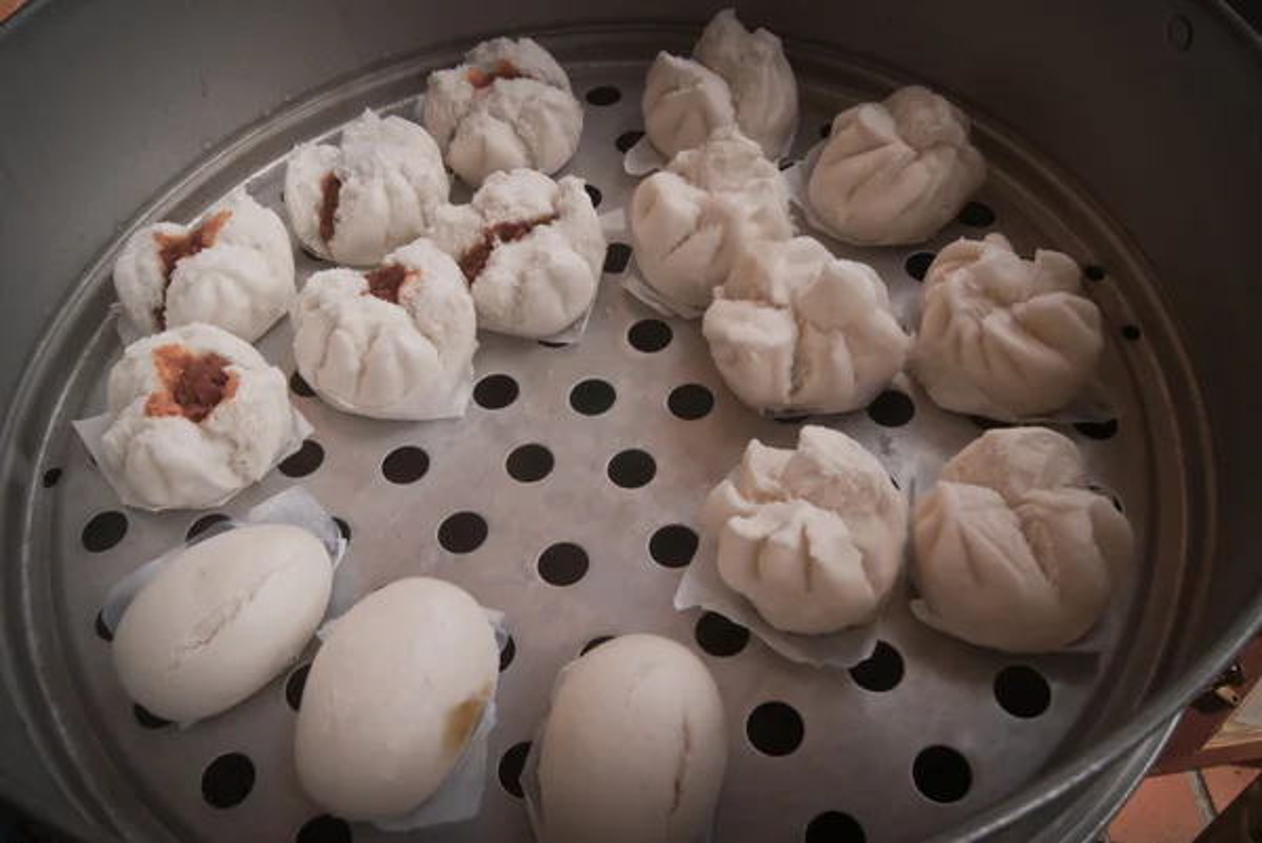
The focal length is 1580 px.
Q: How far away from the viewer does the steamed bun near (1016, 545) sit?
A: That's 19.1 in.
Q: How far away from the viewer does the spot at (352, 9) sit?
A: That's 24.8 in.
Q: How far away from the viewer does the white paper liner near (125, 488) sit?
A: That's 21.3 in.
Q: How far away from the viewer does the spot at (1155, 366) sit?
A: That's 21.7 in.
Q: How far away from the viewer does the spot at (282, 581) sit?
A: That's 19.5 in.
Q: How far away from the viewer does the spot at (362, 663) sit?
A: That's 18.6 in.
